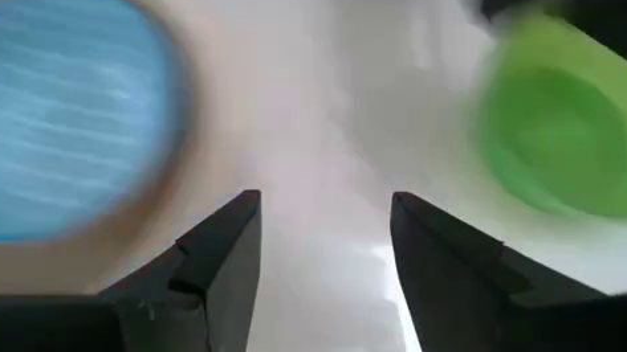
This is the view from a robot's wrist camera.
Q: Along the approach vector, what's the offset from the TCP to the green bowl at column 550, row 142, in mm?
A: 157 mm
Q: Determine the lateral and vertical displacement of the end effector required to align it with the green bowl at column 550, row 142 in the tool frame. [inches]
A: right by 6.4 in, then down by 1.7 in
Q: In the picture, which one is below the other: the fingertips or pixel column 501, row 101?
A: the fingertips
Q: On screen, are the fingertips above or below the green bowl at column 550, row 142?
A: below
